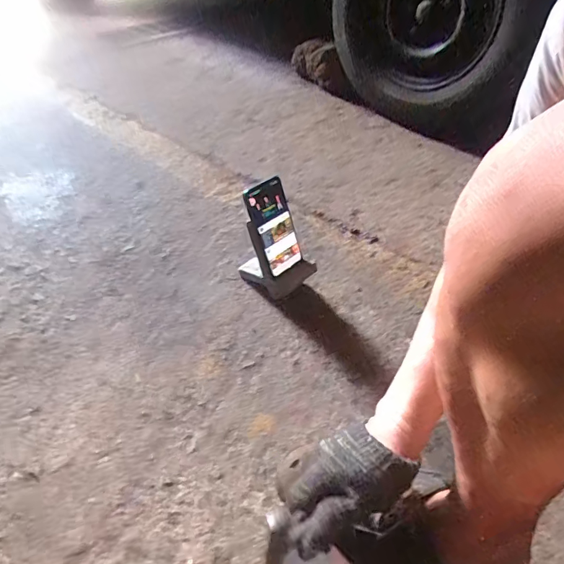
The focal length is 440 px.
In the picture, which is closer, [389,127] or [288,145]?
[288,145]

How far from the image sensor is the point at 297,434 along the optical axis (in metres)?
0.614

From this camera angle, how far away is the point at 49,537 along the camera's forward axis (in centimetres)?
50.9

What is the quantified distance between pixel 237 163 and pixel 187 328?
585mm

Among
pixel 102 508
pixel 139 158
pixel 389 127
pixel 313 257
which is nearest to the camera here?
pixel 102 508

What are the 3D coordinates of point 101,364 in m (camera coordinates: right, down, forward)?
(-0.280, 0.128, 0.675)

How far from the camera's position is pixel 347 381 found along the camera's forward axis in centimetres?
67.6

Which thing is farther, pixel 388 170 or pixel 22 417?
pixel 388 170

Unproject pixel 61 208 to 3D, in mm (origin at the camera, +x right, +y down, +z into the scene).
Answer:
(-488, -162, 962)

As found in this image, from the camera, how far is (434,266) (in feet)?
2.995

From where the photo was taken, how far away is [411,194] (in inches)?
46.53

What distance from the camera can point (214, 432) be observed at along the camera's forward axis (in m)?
0.614

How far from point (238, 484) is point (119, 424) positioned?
0.188 metres

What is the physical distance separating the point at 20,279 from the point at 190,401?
416mm

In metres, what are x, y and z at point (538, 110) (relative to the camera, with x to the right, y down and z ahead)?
(0.176, -0.118, 0.299)

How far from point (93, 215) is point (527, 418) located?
0.926 meters

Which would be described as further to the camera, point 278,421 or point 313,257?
point 313,257

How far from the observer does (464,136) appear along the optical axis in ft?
4.432

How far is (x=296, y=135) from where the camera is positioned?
1.317m

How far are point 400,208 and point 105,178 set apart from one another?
74.7 centimetres

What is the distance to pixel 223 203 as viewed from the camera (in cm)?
103.2

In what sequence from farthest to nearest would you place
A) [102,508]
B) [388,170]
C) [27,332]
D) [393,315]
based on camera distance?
[388,170], [393,315], [27,332], [102,508]

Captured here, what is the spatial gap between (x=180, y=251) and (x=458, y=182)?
2.629ft
